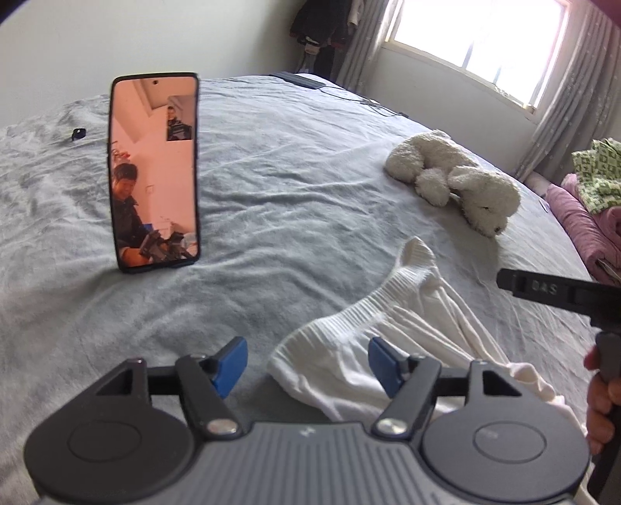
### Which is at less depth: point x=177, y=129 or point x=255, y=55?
Point x=177, y=129

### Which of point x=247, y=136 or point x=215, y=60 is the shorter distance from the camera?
Point x=247, y=136

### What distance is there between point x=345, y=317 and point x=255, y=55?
About 214.2 cm

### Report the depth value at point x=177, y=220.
About 21.6 cm

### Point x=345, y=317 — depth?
About 21.9 cm

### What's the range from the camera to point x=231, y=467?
About 4.7 cm

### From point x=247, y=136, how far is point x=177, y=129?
About 30.0 cm

